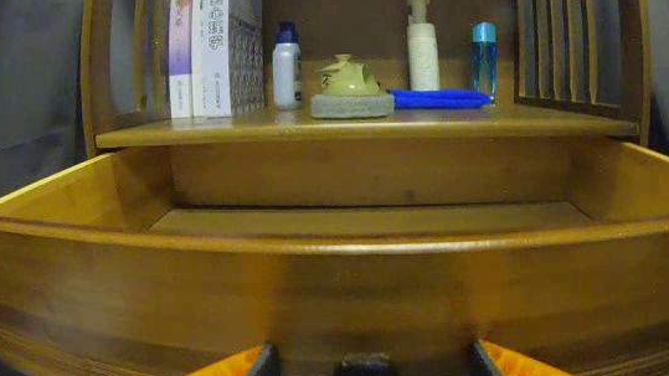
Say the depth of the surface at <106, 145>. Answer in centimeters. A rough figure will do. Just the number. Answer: 35
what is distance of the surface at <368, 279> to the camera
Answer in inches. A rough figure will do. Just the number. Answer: 5
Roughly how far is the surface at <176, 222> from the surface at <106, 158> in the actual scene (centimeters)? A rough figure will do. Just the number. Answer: 13
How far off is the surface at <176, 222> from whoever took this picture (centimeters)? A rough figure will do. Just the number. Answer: 43
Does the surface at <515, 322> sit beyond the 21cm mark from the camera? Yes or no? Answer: No
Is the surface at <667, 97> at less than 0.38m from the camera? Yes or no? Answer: No
